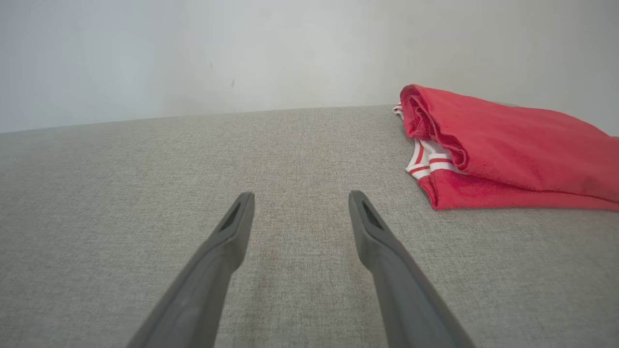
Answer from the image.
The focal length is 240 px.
The actual distance between the bare white wall at column 193, row 48 and the spot at column 399, row 62 is close to 37.5 centimeters.
Looking through the camera, the bare white wall at column 193, row 48 is about 42.2 centimeters away.
Taking depth into account, the spot at column 107, row 142 and the spot at column 546, row 97 are 75.6 centimeters apart.
